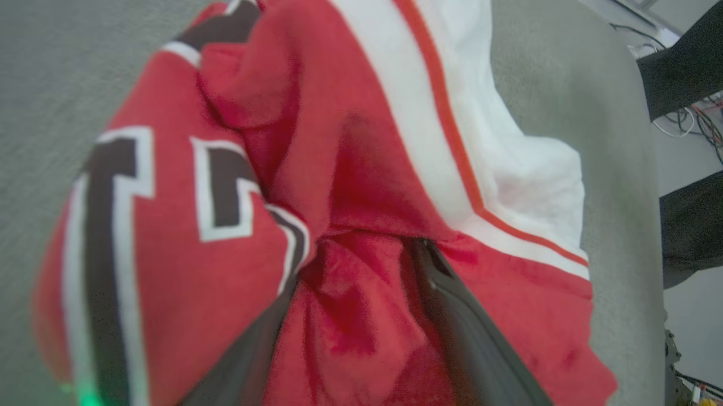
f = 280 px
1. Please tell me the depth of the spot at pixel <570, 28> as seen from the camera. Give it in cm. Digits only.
27.7
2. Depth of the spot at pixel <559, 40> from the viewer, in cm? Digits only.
25.8
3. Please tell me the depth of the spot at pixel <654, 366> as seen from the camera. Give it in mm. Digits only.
162
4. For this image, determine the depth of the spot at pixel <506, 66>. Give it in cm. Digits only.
21.8
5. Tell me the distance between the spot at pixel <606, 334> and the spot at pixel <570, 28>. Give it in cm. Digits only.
29.1
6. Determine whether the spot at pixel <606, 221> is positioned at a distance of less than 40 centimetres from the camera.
Yes.
